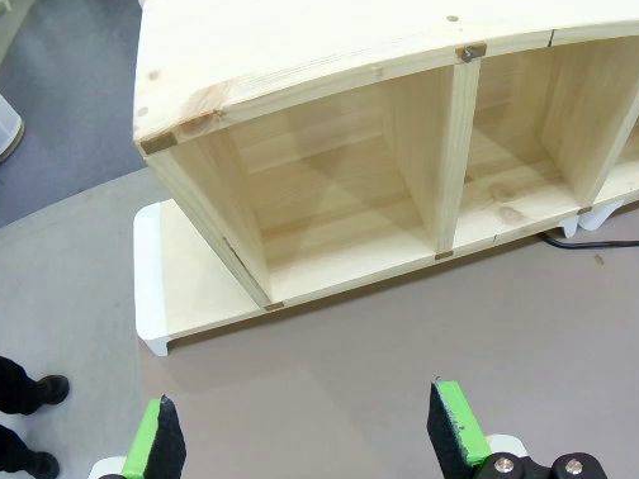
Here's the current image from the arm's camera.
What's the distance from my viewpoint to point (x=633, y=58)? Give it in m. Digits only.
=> 0.306
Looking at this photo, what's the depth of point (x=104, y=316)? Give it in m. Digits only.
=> 1.361
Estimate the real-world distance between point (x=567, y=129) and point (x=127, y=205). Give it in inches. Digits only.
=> 57.9
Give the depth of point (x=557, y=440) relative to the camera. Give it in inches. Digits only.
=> 16.2
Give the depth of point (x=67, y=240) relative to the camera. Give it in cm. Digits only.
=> 154.5
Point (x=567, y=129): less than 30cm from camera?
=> Nope
